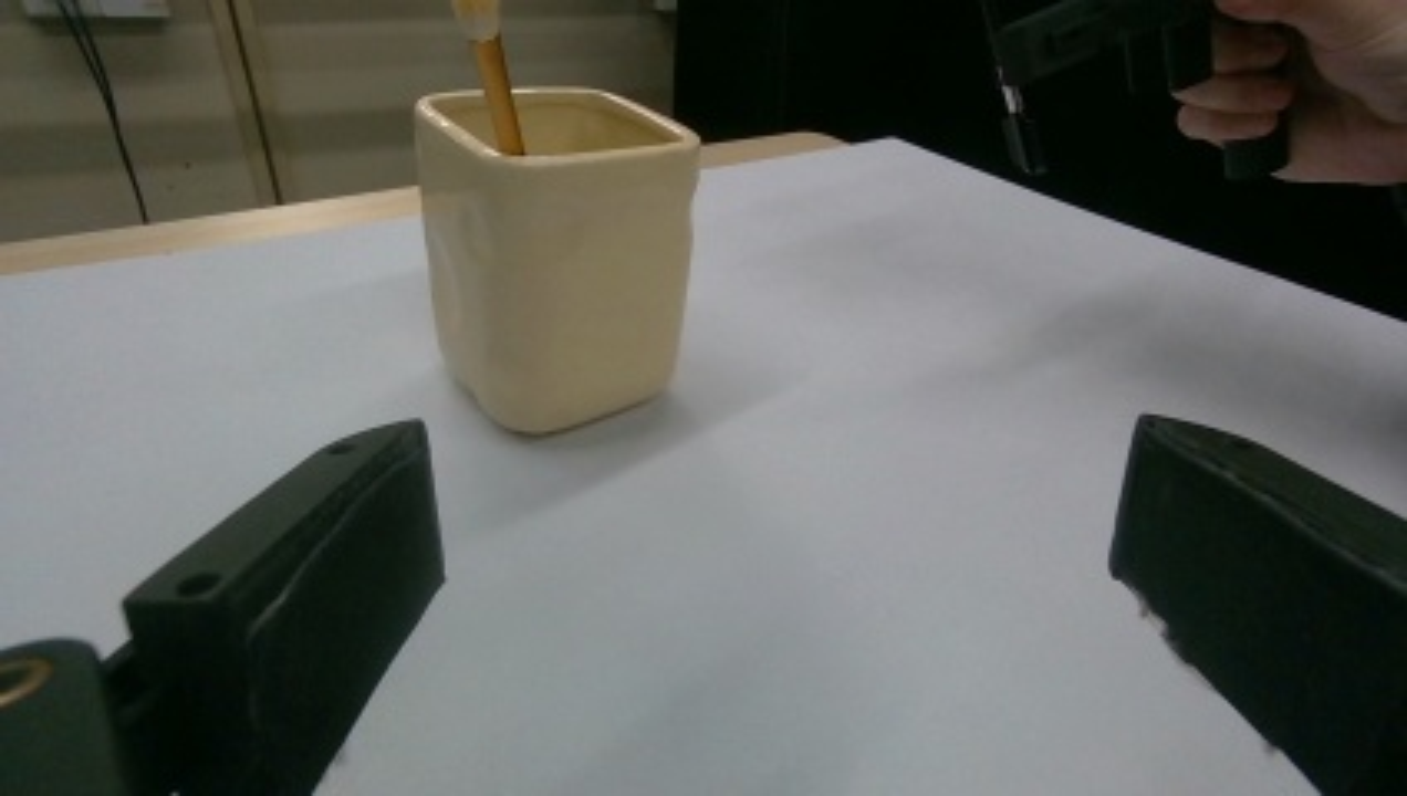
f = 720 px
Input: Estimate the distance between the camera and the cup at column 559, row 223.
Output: 8.9 in
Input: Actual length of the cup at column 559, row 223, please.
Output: 5.3 in
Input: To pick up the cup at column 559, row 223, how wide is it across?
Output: 3.8 in
